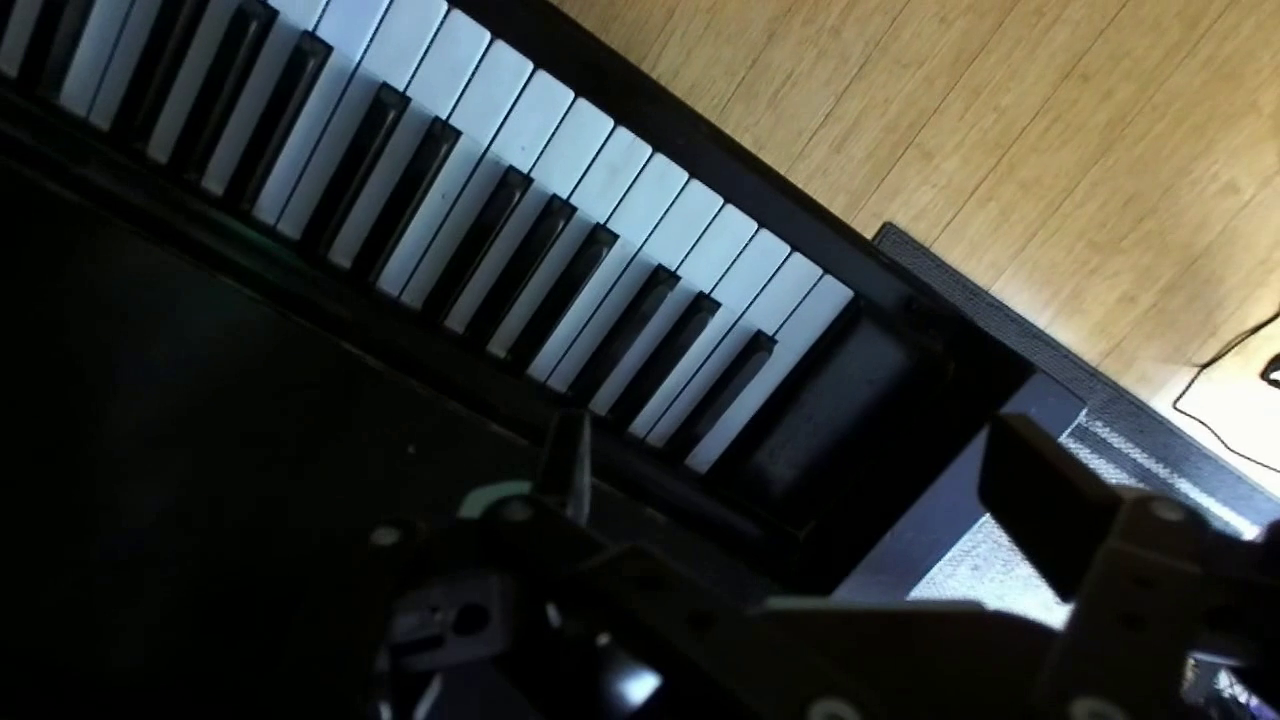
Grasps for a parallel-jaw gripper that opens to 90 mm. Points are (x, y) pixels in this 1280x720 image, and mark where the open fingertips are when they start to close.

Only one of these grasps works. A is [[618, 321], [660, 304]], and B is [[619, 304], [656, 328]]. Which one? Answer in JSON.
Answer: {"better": "B", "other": "too_narrow"}

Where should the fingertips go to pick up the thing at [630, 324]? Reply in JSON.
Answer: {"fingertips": [[622, 299], [656, 326]]}

